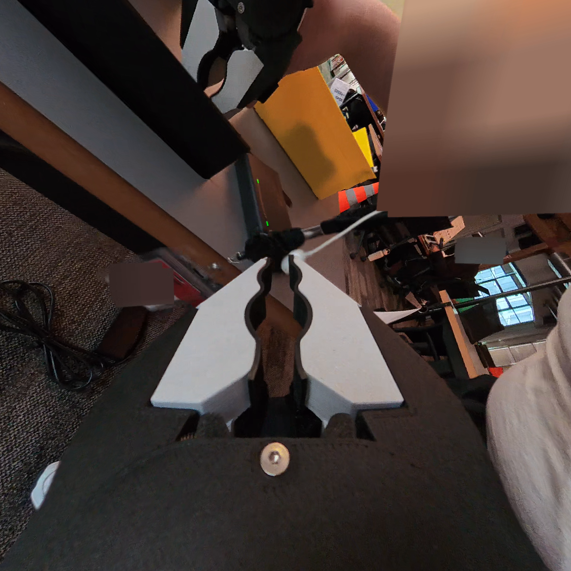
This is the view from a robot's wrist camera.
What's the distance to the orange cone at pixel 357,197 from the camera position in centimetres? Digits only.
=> 175.6
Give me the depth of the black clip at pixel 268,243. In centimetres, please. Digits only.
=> 20.1
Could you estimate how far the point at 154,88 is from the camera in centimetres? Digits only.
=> 17.0
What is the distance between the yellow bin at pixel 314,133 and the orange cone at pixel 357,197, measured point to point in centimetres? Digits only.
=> 149.5
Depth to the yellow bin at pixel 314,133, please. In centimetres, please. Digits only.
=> 38.3
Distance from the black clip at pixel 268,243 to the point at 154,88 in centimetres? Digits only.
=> 12.9
